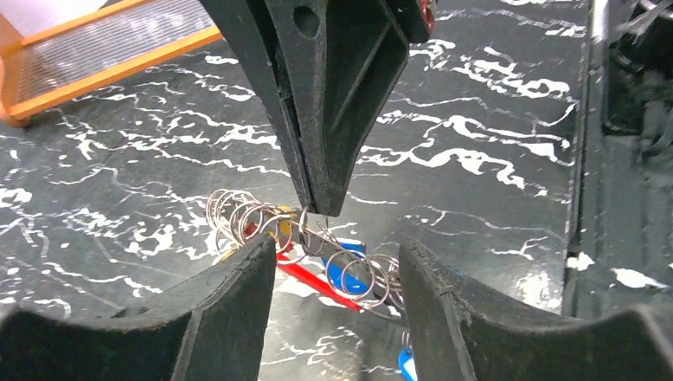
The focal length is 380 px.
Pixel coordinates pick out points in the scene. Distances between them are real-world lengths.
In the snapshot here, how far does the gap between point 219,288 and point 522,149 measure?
1.006ft

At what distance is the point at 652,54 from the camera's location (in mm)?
319

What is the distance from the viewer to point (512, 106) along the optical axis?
13.81 inches

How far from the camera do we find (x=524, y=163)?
12.37 inches

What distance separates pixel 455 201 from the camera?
30.5cm

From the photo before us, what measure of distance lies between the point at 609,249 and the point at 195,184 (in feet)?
1.156

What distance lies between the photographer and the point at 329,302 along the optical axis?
0.275 meters

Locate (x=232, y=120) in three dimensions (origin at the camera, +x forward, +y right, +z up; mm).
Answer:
(405, -112, 75)

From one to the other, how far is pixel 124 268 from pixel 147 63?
0.874 ft

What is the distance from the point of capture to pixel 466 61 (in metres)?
0.397

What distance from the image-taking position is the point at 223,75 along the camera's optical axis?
45.3cm

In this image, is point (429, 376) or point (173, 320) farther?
point (429, 376)

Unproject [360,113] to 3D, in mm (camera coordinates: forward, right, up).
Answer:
(155, 10, 32)

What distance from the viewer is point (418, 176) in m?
0.325

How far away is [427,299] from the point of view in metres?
0.099

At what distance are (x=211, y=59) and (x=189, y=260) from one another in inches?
10.92

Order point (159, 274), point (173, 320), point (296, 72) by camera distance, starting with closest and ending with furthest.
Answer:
1. point (173, 320)
2. point (296, 72)
3. point (159, 274)

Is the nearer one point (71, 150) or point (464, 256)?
point (464, 256)

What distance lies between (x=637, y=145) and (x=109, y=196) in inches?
19.13

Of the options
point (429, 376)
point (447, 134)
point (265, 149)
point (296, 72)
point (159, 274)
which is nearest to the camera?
point (429, 376)

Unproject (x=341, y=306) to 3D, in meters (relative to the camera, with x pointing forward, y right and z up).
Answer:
(0.272, 0.004, -0.084)

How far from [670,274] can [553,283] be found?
78mm

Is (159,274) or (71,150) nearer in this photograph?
(159,274)
